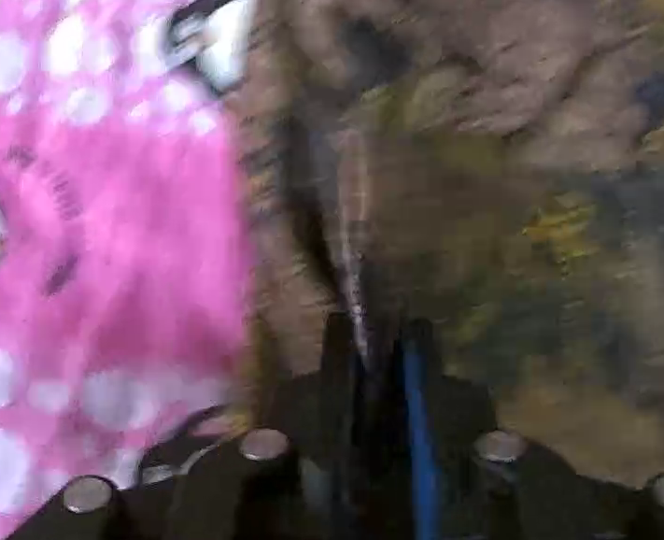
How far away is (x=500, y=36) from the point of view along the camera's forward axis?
170 millimetres

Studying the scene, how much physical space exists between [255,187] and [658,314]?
135 millimetres

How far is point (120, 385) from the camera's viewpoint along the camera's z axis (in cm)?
14.3

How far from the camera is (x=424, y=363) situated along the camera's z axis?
102 mm

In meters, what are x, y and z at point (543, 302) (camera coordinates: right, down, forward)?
(0.062, 0.011, 0.159)

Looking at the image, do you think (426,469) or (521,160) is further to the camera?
(521,160)

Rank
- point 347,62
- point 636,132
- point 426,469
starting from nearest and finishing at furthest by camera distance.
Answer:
point 426,469 < point 347,62 < point 636,132

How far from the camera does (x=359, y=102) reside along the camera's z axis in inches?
6.17

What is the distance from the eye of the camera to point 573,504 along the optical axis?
6.6 centimetres

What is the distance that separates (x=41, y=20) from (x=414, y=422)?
0.563ft

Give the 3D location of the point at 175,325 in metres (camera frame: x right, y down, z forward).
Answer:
(-0.043, 0.016, 0.154)

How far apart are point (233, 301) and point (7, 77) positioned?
105mm

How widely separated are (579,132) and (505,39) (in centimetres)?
4.0

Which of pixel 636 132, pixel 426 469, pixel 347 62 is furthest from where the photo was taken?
pixel 636 132

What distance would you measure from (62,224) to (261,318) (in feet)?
0.214

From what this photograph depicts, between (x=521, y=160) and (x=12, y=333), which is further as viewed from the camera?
(x=521, y=160)

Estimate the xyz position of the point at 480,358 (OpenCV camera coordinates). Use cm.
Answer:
(3.9, 2.4, 14.9)

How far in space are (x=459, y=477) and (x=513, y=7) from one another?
0.160 metres

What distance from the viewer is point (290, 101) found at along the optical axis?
152mm

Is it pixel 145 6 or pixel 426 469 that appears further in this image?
pixel 145 6

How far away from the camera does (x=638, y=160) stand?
179mm

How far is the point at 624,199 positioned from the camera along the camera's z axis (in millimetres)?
175

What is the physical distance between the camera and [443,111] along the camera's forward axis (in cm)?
16.4
